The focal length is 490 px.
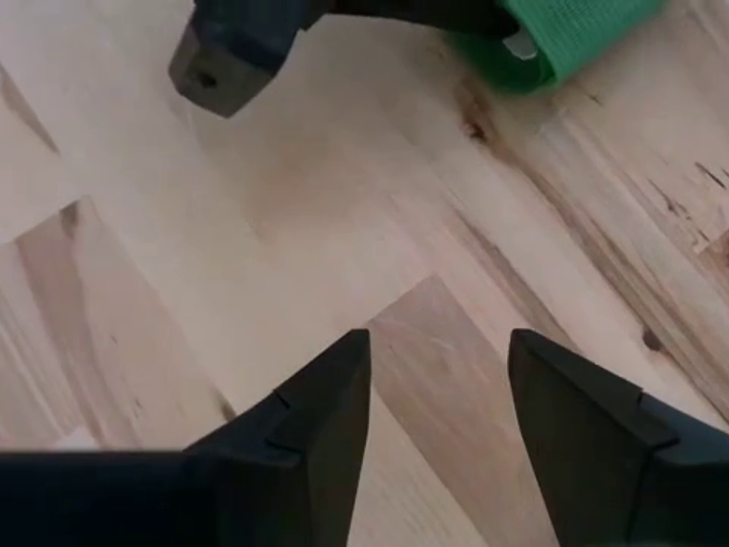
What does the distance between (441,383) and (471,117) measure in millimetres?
107

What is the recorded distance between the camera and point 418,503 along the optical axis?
0.17m

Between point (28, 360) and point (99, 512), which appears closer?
point (99, 512)

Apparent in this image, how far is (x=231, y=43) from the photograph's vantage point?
0.12 m

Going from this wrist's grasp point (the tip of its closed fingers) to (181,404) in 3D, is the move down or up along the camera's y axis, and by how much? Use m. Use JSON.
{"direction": "down", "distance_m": 0.028}

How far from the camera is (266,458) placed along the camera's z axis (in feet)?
0.19

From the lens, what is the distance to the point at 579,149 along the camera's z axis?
7.67 inches

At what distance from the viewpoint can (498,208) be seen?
190 millimetres

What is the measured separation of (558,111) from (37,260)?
8.27 inches

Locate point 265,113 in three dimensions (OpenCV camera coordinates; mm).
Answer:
(-39, -64, 200)

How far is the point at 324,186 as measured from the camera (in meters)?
0.19

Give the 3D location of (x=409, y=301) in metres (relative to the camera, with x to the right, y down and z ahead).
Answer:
(0.017, 0.010, 0.184)

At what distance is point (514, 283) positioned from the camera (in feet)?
0.60

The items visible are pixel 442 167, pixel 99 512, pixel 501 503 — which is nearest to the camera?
pixel 99 512

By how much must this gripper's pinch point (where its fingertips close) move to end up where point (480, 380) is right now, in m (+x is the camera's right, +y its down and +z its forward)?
(0.025, 0.021, 0.069)

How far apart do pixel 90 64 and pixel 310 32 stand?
0.09 metres

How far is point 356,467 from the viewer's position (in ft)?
0.28

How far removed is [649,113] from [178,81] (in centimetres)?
18.1

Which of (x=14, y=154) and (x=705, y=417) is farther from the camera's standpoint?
(x=14, y=154)

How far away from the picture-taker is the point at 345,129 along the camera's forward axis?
19.8 centimetres

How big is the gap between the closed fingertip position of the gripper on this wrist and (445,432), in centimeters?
7.7

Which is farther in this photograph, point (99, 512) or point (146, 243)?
point (146, 243)

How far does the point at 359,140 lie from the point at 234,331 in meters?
0.09

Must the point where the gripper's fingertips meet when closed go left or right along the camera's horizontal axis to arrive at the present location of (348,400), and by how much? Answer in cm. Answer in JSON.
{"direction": "left", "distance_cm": 2.0}

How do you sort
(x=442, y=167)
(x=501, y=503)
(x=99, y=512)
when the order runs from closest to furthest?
(x=99, y=512), (x=501, y=503), (x=442, y=167)

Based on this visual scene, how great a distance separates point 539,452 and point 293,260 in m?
0.12

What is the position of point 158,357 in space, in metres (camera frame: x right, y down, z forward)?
(-0.073, 0.030, 0.181)
